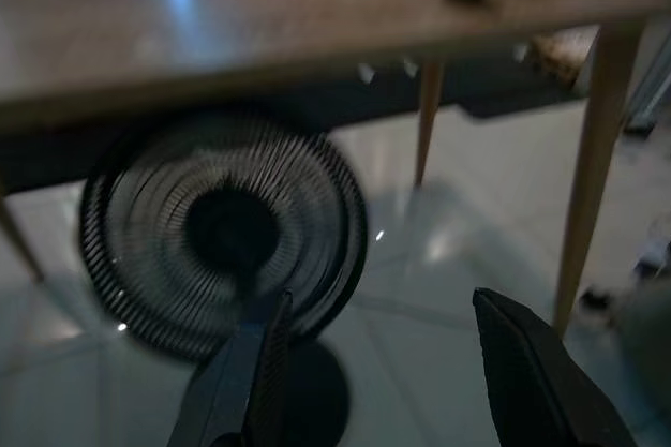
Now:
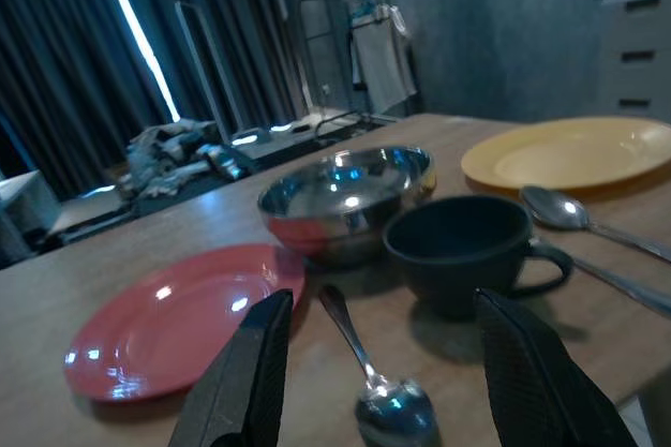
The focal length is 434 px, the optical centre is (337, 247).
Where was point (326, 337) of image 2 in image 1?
out of view
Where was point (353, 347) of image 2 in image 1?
out of view
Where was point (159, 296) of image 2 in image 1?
out of view
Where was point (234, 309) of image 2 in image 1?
out of view
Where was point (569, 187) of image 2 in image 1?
out of view
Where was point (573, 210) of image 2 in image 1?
out of view
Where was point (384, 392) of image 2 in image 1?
out of view
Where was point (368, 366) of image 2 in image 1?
out of view
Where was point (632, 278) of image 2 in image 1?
out of view
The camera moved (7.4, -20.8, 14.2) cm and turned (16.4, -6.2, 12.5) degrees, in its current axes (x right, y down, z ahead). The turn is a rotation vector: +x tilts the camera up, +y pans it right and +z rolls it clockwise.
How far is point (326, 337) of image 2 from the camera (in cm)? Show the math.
In image 1: out of view, so can't triangulate
Depth by eye ≈ 32.4 cm
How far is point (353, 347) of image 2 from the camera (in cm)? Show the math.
In image 1: out of view, so can't triangulate
Depth by eye ≈ 30.6 cm
